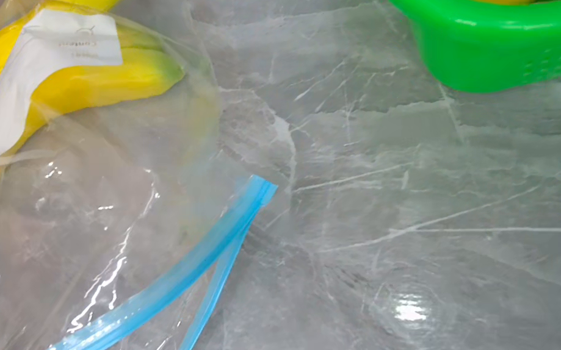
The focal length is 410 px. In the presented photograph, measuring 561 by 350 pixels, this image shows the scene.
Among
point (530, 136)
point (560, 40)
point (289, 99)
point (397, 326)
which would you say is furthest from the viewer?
point (289, 99)

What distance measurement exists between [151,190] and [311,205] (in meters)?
0.112

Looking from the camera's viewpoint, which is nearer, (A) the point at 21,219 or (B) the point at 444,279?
(B) the point at 444,279

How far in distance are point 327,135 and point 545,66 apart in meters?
0.115

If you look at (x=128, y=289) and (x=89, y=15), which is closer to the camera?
(x=89, y=15)

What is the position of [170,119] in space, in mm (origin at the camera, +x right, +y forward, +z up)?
(-83, 297, 37)

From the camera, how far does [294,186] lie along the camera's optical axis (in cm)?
26.1

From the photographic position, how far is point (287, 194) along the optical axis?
26.0 centimetres

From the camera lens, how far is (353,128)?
10.60 inches

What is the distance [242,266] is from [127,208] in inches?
3.70

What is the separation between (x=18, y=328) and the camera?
257mm

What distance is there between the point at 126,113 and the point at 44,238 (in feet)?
0.344

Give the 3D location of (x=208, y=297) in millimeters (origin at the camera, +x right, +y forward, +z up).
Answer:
(-45, 243, -70)

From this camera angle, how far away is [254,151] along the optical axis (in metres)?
0.276

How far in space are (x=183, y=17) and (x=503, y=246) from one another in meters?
0.271

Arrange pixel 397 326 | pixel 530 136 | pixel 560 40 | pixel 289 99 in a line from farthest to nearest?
1. pixel 289 99
2. pixel 530 136
3. pixel 397 326
4. pixel 560 40

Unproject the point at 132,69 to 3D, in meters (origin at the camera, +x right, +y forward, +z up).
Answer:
(-0.105, 0.281, 0.069)

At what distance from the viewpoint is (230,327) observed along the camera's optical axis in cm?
23.4

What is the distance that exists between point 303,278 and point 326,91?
117mm

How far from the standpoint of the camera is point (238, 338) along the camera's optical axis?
23.1cm

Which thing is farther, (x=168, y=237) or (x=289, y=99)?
(x=289, y=99)

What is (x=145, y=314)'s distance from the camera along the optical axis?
0.238m

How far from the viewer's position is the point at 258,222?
0.256 m
